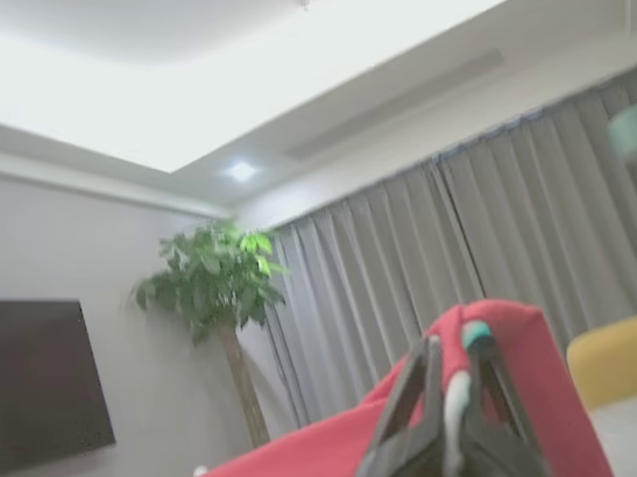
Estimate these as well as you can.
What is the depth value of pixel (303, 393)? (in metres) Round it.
4.01 metres
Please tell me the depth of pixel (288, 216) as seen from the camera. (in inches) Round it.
165 inches
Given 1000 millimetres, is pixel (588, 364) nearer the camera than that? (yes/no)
No
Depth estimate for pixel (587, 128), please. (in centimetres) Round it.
330 centimetres
